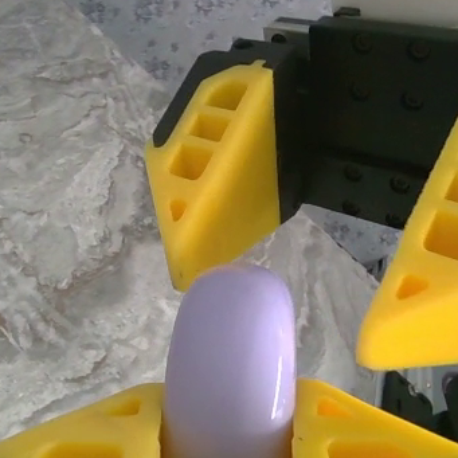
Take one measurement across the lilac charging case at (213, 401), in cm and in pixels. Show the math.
Physical size ~ 1.9 cm
Endpoints: (164, 398), (295, 406)
Size in pixels = sqrt((295 - 164)**2 + (406 - 398)**2) = 131 px
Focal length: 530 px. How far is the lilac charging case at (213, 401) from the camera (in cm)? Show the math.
Depth = focal length * physical size / size in pixels = 530 * 1.9 / 131 = 7.7 cm
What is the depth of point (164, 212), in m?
0.132
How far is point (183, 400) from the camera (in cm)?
7.4
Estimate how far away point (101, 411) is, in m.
0.077
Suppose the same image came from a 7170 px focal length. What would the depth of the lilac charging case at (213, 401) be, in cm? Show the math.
Depth = focal length * physical size / size in pixels = 7170 * 1.9 / 131 = 104.0 cm
